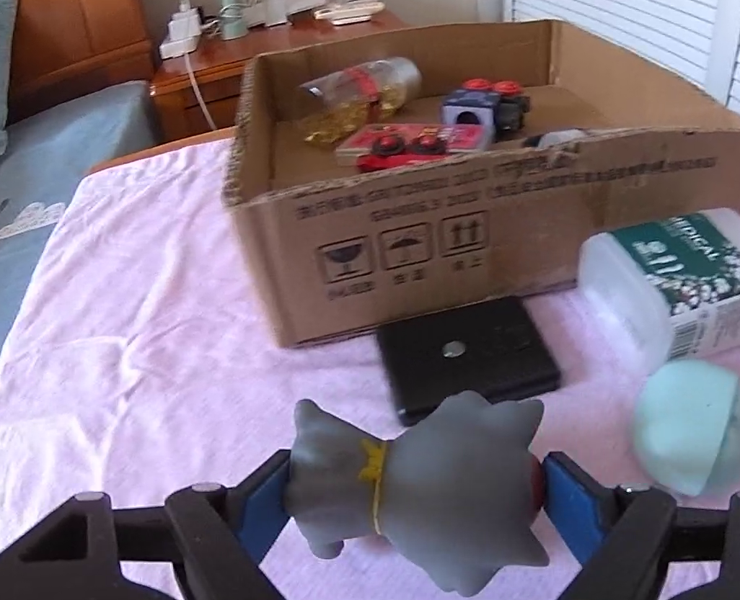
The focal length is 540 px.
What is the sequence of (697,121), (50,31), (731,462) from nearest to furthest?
(731,462) → (697,121) → (50,31)

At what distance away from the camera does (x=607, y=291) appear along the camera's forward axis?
8.41 inches

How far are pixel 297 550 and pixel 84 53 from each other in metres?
1.110

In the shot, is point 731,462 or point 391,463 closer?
point 391,463

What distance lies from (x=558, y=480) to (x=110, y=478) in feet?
0.581

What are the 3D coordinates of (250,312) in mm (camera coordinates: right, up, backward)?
(-59, -6, -263)

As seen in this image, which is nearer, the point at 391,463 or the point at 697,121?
the point at 391,463

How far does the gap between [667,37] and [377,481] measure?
85.9 cm

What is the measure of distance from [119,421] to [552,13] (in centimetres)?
116.1

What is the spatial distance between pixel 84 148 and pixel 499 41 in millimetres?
629

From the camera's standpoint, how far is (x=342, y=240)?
0.206 meters

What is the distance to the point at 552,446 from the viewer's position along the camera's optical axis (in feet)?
0.615

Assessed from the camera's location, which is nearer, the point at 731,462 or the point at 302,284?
the point at 731,462

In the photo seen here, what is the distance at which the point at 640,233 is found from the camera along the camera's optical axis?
0.212 m

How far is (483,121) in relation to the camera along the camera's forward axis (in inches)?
13.04

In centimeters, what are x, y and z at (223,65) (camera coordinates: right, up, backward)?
(-25.9, 40.7, -85.0)

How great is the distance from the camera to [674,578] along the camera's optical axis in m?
0.137

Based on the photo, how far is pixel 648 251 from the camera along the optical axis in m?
0.203

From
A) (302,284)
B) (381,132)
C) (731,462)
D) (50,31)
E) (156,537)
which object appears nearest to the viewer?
(156,537)

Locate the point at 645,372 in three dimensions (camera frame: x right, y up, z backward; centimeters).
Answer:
(11.5, -3.0, -20.4)

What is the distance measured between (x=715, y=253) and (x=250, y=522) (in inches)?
8.18

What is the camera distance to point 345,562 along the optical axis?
0.165 m

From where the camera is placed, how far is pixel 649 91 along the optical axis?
29.7 centimetres
